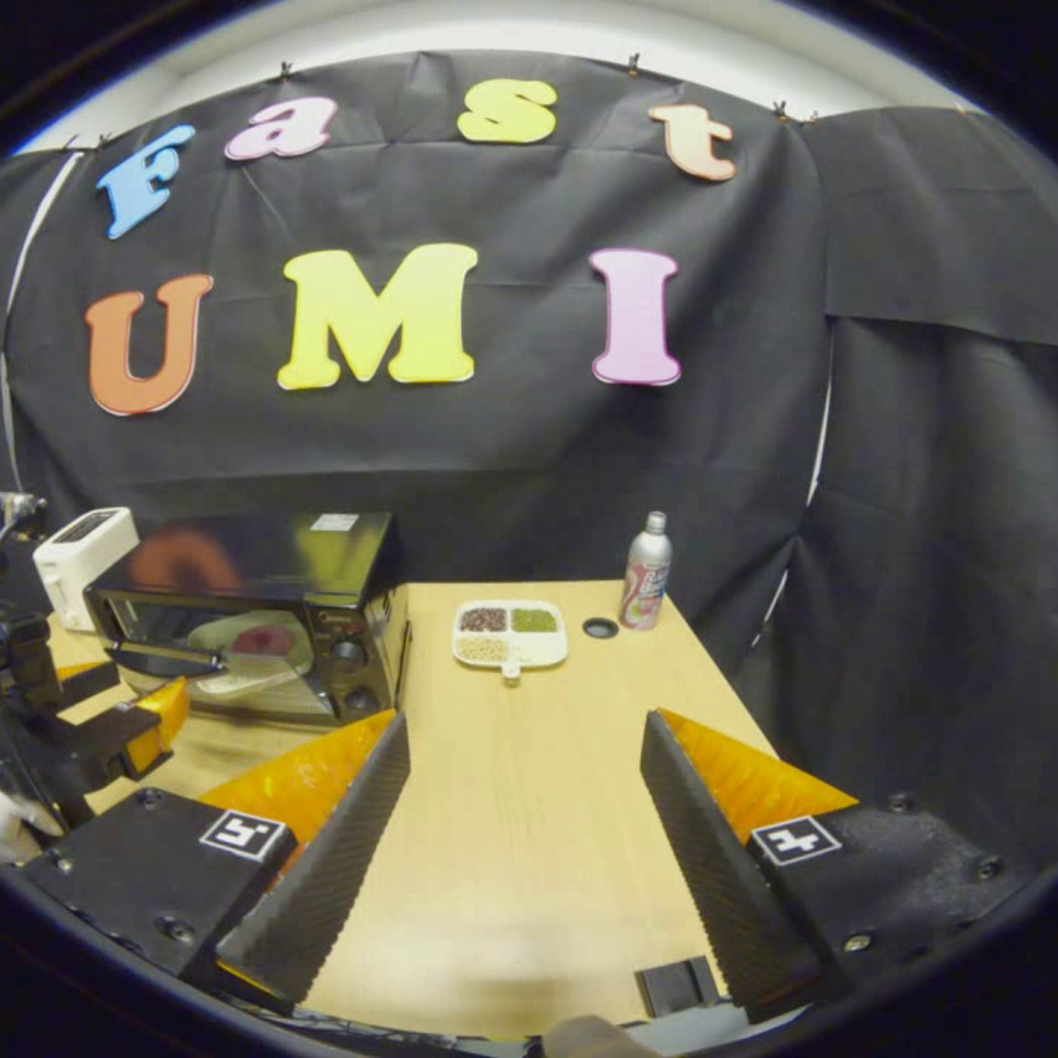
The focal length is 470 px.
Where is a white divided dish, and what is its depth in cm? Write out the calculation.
Location: (512, 651)
Opposite edges: (451, 639), (566, 639)
Apparent size = 566 - 451 = 115 px
Physical size ≈ 15.6 cm
Depth = focal length * physical size / apparent size = 470 * 15.6 / 115 = 63.8 cm
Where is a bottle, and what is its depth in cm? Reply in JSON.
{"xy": [648, 556], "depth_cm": 61.4}
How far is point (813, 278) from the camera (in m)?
0.657
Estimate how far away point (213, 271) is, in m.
0.573
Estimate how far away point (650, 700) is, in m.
0.519
